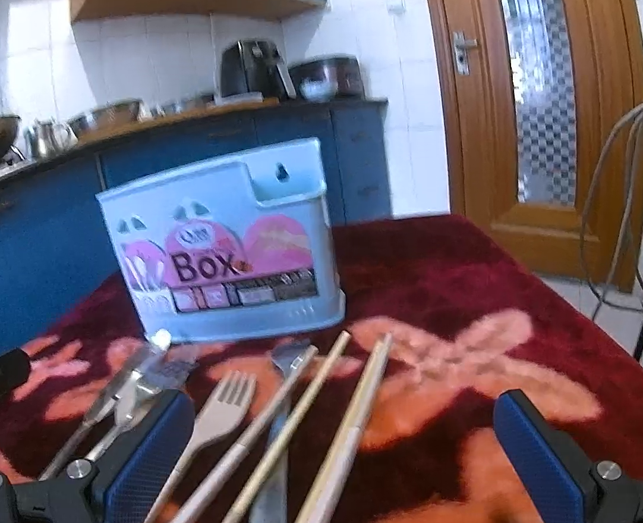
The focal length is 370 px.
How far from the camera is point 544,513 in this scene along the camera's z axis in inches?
2.43

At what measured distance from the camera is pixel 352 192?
144.4 centimetres

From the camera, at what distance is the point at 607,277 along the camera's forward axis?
1203mm

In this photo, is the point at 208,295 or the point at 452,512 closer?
the point at 452,512

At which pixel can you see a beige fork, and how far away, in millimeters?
(217,422), 188 millimeters

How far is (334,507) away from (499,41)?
1579 mm

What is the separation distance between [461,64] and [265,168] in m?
1.363

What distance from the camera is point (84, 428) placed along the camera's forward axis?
18.7cm

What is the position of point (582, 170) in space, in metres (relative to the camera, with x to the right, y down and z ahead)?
(1.019, -0.384, 1.145)

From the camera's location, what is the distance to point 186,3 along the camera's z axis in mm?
1101

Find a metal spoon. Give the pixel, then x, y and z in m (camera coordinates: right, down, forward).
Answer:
[276,476], at (-0.022, 0.100, 0.148)

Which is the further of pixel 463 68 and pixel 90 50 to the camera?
pixel 463 68

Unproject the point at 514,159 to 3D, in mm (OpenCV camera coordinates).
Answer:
(783, -435, 1311)

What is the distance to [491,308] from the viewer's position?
0.895 feet

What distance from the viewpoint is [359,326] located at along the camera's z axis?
0.927 ft

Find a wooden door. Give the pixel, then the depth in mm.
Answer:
(530,83), 1148 mm

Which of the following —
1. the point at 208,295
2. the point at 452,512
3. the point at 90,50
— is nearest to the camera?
the point at 452,512

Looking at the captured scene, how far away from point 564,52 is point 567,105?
22.0 cm

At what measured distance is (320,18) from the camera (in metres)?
1.534

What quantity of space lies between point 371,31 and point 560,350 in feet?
5.467

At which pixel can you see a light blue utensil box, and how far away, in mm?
(228, 244), 265 mm
